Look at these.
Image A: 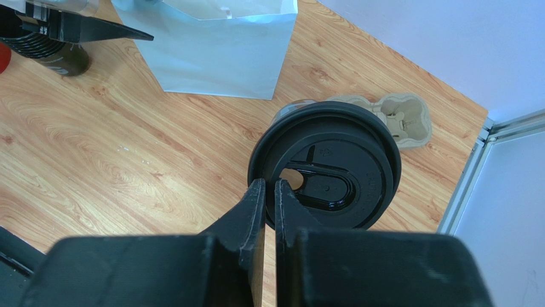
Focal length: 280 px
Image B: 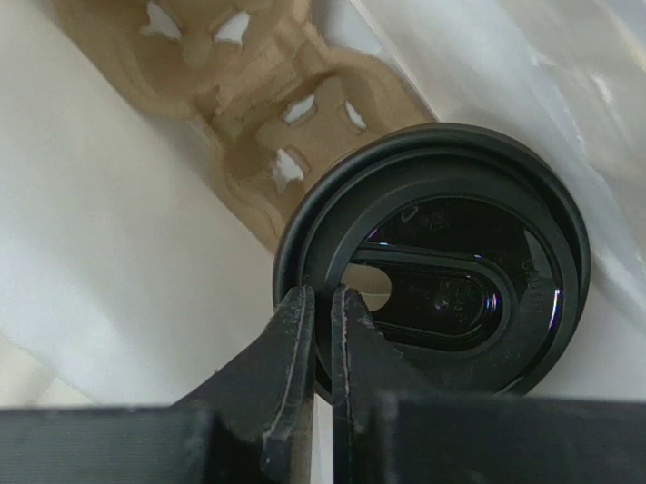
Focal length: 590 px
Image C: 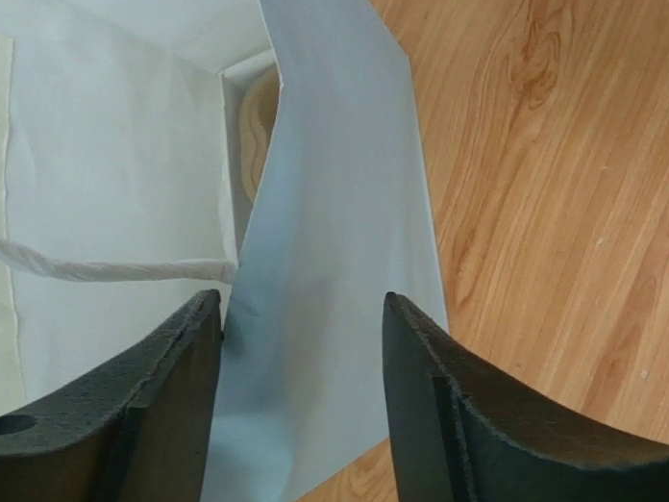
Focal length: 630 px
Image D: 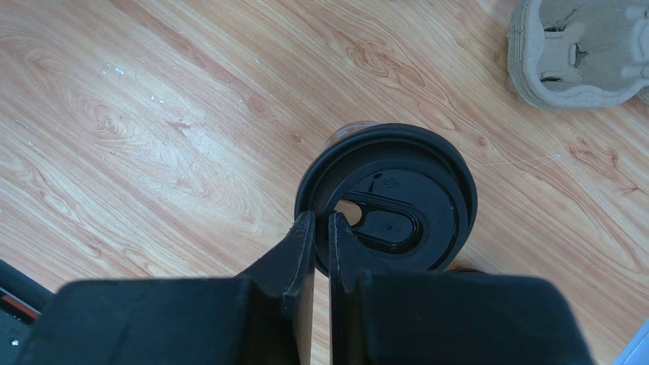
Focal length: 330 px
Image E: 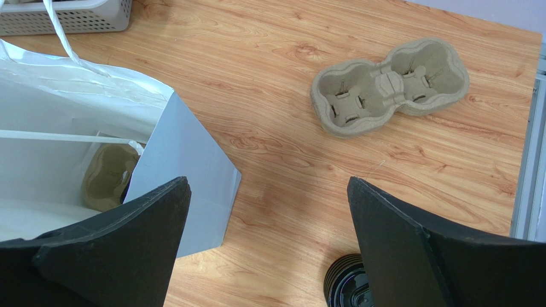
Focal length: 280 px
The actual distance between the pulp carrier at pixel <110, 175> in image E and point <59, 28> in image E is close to 31 centimeters.
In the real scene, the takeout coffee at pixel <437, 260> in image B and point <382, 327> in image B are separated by 2 centimeters, point to point.
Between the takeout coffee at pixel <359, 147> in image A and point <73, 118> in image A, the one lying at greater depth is point <73, 118> in image A.
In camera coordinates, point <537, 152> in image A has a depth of 53 centimeters.
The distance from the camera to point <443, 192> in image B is 14 centimeters.
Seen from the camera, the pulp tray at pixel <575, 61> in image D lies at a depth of 30 centimeters.
